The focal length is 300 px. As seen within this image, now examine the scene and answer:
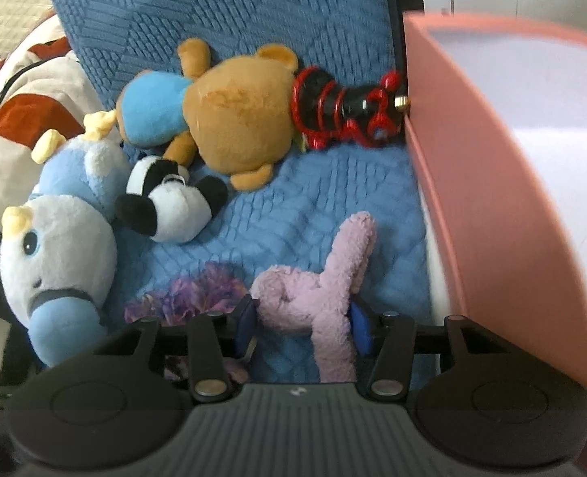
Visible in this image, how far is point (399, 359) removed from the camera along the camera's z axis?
70mm

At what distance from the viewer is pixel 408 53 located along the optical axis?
17.6cm

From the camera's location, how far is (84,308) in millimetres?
161

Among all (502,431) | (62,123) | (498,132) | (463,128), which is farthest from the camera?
(62,123)

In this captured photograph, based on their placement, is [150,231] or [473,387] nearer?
[473,387]

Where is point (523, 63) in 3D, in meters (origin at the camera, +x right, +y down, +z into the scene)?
(0.184, -0.143, 0.159)

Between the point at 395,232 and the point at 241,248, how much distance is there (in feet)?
0.339

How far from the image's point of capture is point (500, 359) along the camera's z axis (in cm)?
6.0

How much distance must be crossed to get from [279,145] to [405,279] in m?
0.145

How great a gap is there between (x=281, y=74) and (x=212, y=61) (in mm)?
88

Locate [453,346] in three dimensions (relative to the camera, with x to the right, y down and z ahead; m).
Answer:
(0.044, 0.030, 0.072)

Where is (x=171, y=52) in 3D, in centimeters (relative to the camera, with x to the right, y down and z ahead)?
(-12.5, -18.9, 24.7)

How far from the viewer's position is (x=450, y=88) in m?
0.118

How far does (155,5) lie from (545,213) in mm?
326

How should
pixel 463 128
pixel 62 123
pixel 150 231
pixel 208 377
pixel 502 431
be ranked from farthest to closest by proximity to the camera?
1. pixel 62 123
2. pixel 150 231
3. pixel 463 128
4. pixel 208 377
5. pixel 502 431

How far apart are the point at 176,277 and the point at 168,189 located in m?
0.063

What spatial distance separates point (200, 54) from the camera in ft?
0.790

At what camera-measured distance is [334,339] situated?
0.116m

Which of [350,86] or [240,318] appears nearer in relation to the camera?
[240,318]

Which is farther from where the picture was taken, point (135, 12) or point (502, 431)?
point (135, 12)

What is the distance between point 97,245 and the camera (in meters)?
0.189

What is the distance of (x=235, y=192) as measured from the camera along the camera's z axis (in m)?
0.246
